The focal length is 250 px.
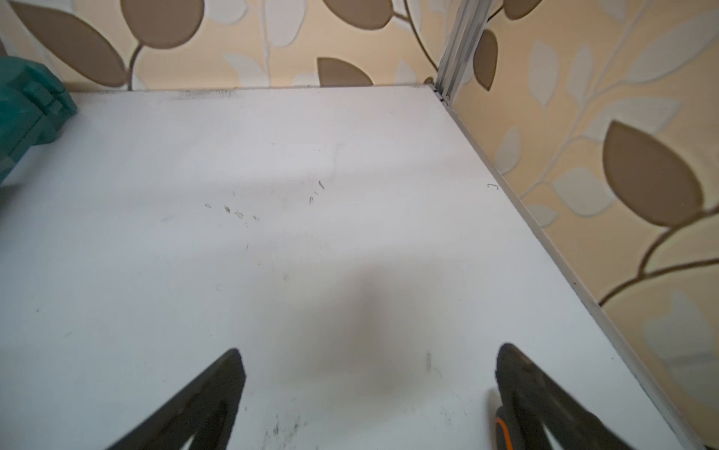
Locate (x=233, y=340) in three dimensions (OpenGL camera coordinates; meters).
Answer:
(-0.099, -0.085, -0.193)

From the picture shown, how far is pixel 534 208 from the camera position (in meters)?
0.323

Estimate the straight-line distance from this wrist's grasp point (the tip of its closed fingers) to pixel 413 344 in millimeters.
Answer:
128

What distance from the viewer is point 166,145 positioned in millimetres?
312

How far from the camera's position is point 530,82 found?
321mm

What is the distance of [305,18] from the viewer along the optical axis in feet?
1.245

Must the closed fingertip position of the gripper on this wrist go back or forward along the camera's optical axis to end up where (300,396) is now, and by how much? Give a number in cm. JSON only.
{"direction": "forward", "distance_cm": 8.3}

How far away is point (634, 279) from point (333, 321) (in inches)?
11.09

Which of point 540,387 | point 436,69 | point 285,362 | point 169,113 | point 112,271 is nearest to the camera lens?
point 540,387

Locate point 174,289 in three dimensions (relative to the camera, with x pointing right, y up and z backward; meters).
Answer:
(-0.157, -0.053, -0.208)

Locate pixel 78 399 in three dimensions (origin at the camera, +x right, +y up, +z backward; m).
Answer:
(-0.184, -0.107, -0.162)

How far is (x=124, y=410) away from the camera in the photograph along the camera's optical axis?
16.2cm

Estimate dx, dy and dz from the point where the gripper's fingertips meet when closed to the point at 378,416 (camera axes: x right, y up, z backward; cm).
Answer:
(1.0, -7.7, -8.2)

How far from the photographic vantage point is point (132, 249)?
0.735 ft

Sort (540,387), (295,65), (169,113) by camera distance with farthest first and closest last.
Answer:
1. (295,65)
2. (169,113)
3. (540,387)

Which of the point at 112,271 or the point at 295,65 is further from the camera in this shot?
the point at 295,65

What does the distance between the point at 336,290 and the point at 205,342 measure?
0.106m

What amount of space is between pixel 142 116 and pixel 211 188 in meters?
0.175

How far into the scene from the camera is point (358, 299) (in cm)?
22.4

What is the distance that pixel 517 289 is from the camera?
0.826 ft

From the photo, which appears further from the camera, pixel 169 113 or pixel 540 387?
pixel 169 113

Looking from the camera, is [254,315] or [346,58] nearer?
[254,315]

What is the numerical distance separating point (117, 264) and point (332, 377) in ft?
0.666

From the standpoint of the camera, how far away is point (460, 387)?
0.633 feet

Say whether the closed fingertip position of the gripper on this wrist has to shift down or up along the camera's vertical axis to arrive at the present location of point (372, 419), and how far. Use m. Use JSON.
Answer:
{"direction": "down", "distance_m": 0.078}

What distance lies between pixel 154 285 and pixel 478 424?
0.272m

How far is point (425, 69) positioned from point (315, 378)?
0.497 metres
